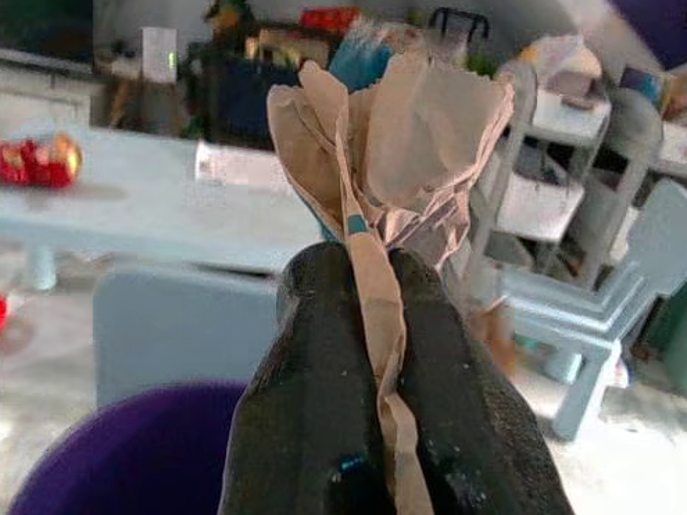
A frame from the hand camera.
From the camera's point of view, is the surface at (31,242) or the surface at (442,70) farther away?
surface at (31,242)

From the camera's point of view, is the brown paper located at (380,146) or the surface at (0,486) farther away?
surface at (0,486)

From the camera's point of view, is the surface at (86,431) or the surface at (294,120) farther away?
surface at (86,431)

From the camera's point of view, is the surface at (18,453) or the surface at (468,174) farther away?
surface at (18,453)

Tell me how far it is between the brown paper located at (380,146) and the surface at (442,70). Answer in centimeters. Leave out the unit.
2.1

The surface at (86,431) from the surface at (0,486), distance? Answer in centimeters. Leave out the unit.
75.4

Could you work out the distance between the surface at (294,120) and the surface at (31,242)? Answer in centimeters. Leave out the unit.
94.9

